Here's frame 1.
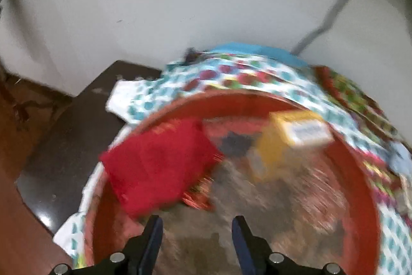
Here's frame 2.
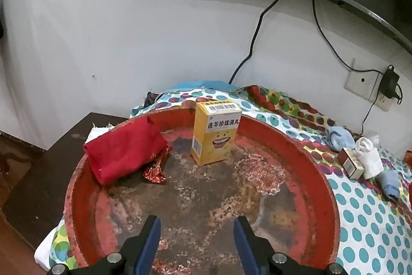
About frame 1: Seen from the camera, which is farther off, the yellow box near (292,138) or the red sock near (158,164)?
The red sock is further.
